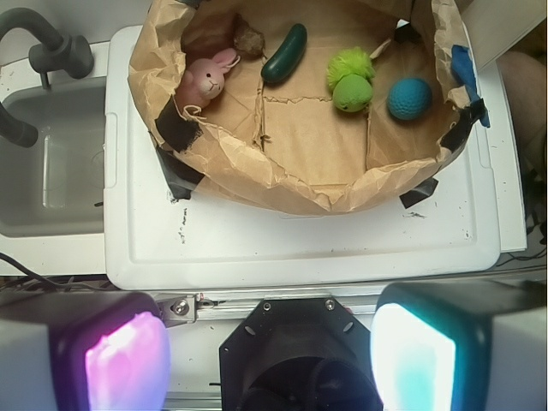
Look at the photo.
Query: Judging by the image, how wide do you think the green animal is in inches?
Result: ~1.7 inches
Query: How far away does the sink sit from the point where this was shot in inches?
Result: ~14.5 inches
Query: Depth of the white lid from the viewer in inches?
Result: ~11.6 inches
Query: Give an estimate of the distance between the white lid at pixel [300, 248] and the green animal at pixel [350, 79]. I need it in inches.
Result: ~6.8 inches
